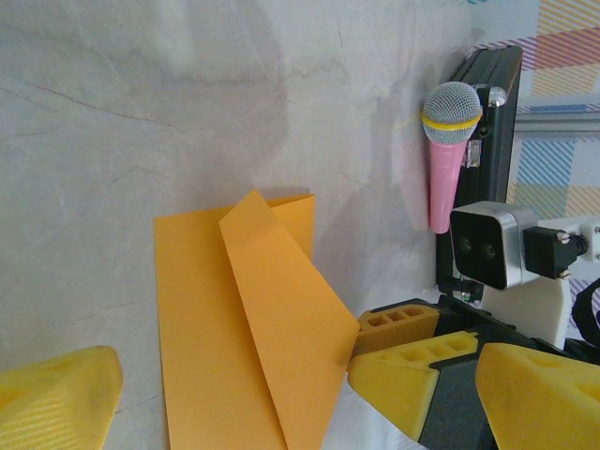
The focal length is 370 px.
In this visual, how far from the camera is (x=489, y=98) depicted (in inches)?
14.27

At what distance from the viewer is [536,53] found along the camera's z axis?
542mm

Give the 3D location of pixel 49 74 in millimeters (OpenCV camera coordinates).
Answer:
(-58, -36, 86)

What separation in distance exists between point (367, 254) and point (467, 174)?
0.204 m

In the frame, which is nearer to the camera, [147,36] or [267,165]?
[147,36]

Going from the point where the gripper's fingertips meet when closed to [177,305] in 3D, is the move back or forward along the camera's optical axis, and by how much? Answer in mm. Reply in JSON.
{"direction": "forward", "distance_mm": 36}

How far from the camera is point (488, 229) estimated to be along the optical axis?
19.1 centimetres

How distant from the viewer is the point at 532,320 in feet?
0.655

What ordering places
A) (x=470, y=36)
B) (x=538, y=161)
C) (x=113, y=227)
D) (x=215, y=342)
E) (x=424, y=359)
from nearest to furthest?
(x=113, y=227) → (x=215, y=342) → (x=424, y=359) → (x=470, y=36) → (x=538, y=161)

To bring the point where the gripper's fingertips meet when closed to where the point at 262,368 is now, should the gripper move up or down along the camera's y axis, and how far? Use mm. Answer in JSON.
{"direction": "down", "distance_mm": 31}

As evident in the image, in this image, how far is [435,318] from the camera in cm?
20.6

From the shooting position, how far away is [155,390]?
0.126 metres

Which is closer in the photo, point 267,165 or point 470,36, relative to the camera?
point 267,165

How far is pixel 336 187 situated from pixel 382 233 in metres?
0.100

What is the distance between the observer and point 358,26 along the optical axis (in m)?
0.219

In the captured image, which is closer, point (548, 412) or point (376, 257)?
point (548, 412)

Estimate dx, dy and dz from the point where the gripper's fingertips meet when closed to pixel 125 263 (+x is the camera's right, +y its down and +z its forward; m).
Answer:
(-0.052, -0.024, 0.017)

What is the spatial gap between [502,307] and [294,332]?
0.133 metres

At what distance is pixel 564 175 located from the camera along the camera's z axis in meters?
0.688

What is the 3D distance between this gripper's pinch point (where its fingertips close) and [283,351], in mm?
74

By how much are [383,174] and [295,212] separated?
0.132 m

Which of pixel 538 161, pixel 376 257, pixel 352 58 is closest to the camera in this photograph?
pixel 352 58

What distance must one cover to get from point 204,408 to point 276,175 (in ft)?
0.334

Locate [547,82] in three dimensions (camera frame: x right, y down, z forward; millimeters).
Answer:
(415, -236, 599)

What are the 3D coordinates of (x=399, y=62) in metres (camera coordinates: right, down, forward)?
(0.083, -0.129, 0.287)

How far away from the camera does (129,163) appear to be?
0.351 feet

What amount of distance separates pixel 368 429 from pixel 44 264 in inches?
13.45
